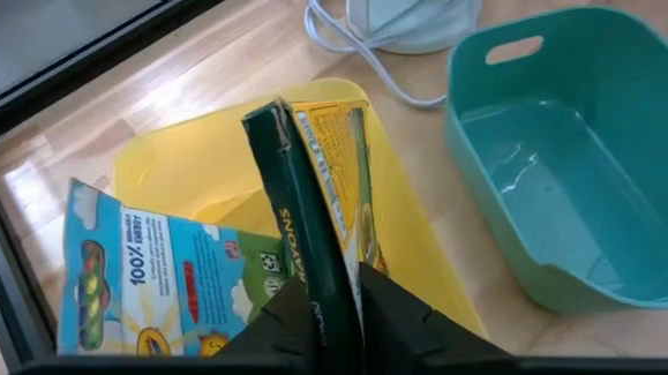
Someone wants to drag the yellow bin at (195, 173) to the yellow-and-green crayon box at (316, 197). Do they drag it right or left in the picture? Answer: right
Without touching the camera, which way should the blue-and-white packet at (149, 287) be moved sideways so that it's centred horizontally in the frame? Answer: right
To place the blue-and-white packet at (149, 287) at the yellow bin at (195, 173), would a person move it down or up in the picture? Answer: up
